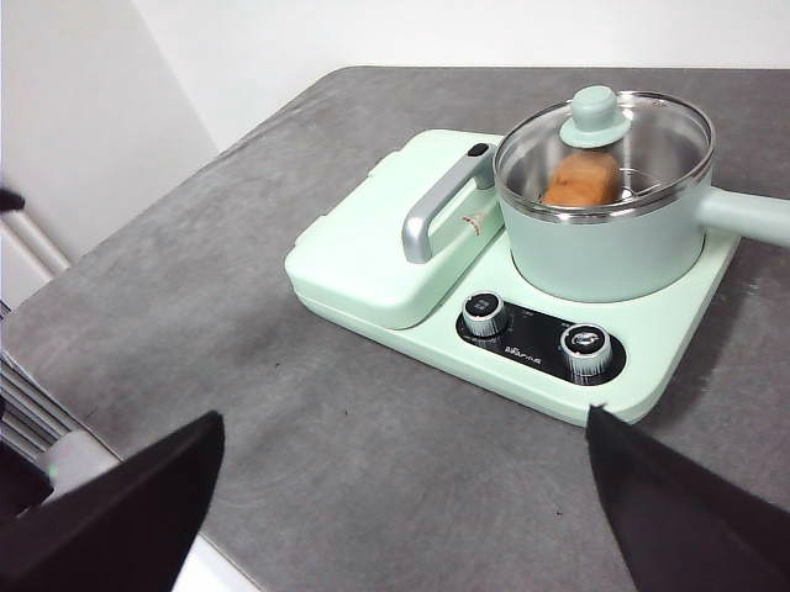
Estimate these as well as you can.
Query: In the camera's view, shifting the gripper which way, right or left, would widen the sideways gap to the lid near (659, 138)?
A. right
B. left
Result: B
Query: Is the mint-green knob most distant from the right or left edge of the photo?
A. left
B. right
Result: A
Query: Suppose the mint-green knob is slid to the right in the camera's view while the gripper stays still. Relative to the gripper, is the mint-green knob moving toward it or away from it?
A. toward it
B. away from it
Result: B
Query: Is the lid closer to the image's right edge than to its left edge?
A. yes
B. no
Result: A
